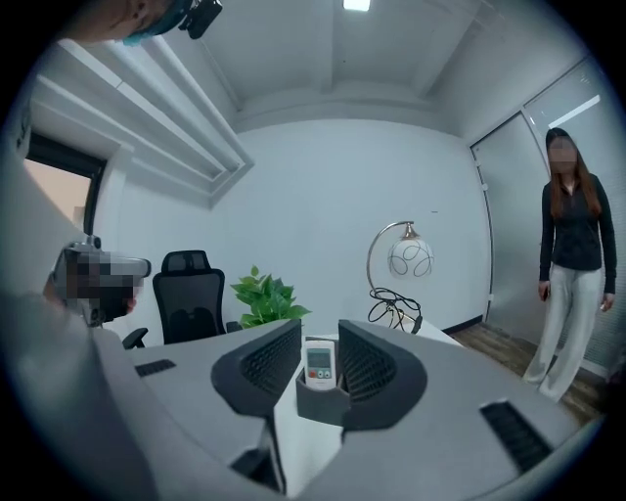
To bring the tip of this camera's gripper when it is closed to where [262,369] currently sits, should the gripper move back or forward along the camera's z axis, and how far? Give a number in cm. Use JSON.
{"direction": "back", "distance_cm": 4.5}

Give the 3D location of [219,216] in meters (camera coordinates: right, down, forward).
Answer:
(-0.996, -0.330, 1.343)

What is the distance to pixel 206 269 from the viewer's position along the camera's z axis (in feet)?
2.994

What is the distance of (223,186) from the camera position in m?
1.354

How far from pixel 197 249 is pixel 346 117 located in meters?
2.083

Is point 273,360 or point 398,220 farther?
point 398,220

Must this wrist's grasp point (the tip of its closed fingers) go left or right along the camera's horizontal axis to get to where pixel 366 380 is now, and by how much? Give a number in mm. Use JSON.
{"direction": "right", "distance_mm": 38}

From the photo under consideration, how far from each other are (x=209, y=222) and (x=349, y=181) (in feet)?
4.824

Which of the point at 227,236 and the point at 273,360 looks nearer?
the point at 273,360

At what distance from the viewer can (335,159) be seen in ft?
4.269

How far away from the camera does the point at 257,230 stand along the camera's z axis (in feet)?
4.315

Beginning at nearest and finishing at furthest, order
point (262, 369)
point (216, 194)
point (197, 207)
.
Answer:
point (262, 369) < point (197, 207) < point (216, 194)

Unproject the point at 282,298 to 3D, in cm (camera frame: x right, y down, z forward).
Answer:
(-11.1, 16.2, 45.8)

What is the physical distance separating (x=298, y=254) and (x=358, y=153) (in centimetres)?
115.8

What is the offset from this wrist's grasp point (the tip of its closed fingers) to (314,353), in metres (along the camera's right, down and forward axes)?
(0.003, 0.140, 0.133)

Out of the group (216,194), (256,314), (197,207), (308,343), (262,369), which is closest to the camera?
(262,369)

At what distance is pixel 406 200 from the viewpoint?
1262 mm

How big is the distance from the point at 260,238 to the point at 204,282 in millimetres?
605

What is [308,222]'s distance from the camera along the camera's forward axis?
1.292 metres

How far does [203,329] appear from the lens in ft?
2.589

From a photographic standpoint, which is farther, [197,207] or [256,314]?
[197,207]

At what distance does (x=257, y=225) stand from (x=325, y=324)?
1102mm

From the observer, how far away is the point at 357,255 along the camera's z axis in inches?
49.76

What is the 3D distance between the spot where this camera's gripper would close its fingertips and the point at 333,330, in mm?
1346

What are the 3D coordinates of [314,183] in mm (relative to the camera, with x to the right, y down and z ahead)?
(-20, -606, 1301)

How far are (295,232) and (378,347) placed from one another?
1.263 metres

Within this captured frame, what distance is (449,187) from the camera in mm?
1241
